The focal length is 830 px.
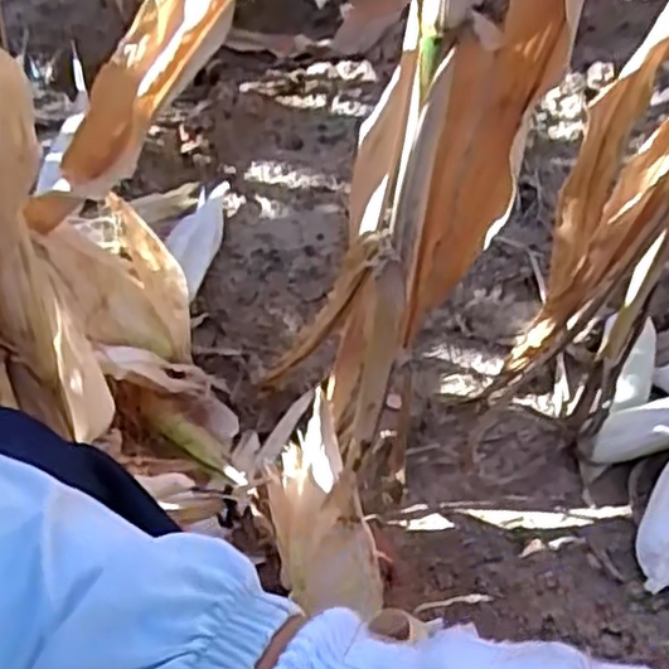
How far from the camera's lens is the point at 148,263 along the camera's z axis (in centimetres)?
86.2

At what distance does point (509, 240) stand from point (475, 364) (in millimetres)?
159

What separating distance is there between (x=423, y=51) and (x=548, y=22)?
0.247 ft

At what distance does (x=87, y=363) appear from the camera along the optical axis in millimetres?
783

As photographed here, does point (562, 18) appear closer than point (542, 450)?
Yes

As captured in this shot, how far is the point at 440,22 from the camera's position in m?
0.490

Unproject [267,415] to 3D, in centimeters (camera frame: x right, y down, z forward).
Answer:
(-7.8, 9.5, 96.0)

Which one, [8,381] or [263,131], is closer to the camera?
[8,381]

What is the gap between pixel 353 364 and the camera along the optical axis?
72.2 centimetres

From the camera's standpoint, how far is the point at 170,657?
0.756 feet

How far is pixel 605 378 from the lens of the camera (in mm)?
960

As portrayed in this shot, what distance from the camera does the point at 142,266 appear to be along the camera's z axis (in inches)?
33.68

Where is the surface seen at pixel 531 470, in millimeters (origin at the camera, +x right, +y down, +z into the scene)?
(227, 159, 959)

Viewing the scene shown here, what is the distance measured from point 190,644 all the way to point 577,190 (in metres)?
0.659

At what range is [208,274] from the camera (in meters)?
1.055

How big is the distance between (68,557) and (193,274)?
806 mm

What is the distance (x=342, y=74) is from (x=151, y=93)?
2.159ft

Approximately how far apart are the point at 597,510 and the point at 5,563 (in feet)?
2.593

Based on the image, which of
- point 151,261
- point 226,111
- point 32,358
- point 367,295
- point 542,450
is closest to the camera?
point 32,358

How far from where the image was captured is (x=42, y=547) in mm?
248

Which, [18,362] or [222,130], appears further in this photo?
[222,130]

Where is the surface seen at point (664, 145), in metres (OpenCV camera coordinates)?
(0.256, -0.143, 0.683)

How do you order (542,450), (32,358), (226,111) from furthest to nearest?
(226,111) → (542,450) → (32,358)
